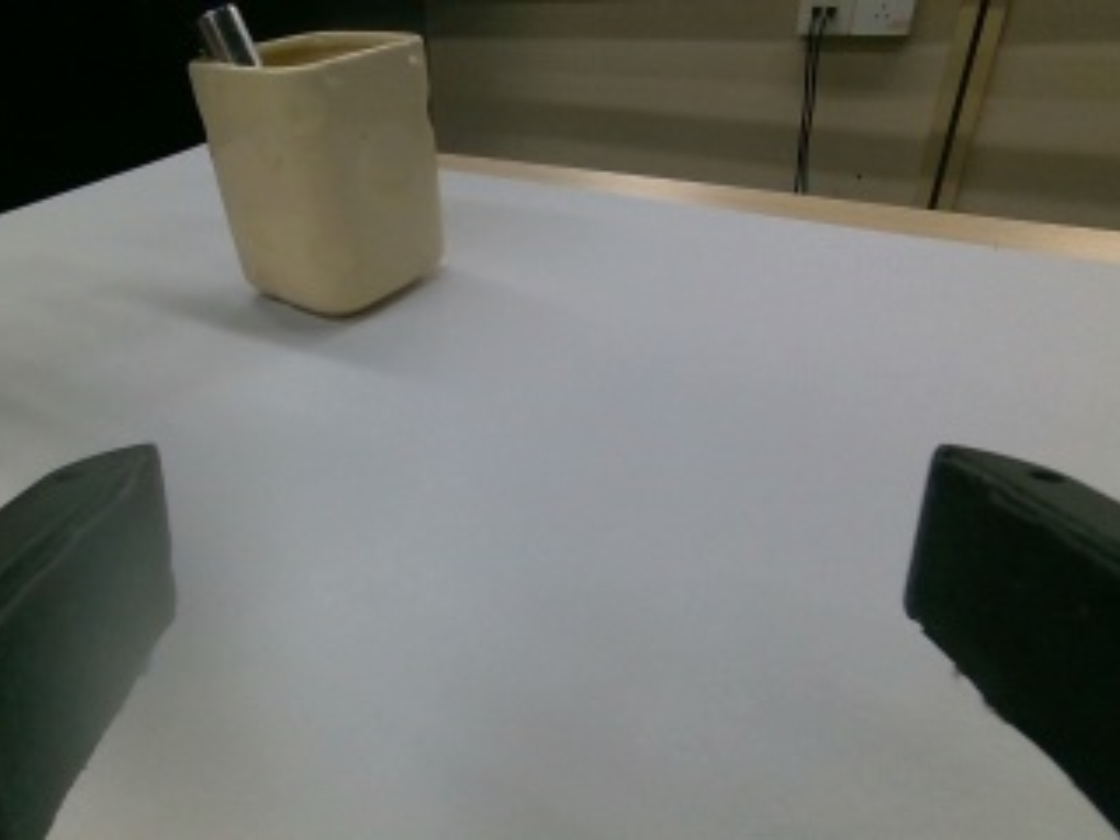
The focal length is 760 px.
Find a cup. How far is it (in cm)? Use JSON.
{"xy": [323, 148], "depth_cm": 30.1}
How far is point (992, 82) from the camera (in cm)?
117.5
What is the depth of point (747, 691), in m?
0.171
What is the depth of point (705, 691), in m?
0.172
